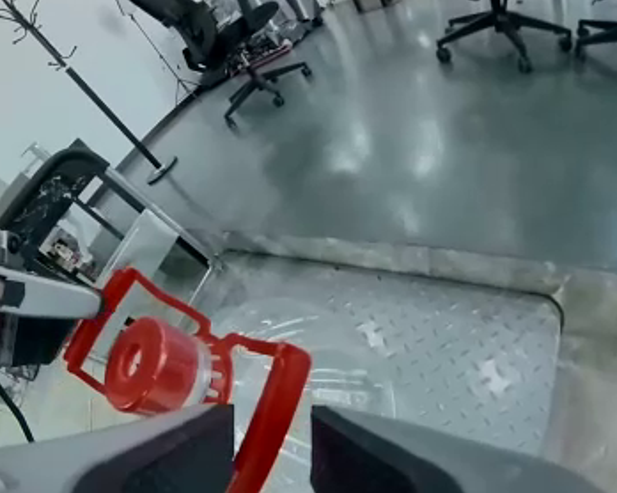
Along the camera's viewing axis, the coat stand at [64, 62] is 1.081 m out.
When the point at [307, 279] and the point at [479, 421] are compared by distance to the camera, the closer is the point at [479, 421].
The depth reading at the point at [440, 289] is 0.600 m.
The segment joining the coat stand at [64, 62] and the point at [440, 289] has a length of 2.204 m.
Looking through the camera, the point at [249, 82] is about 1.591 m away.
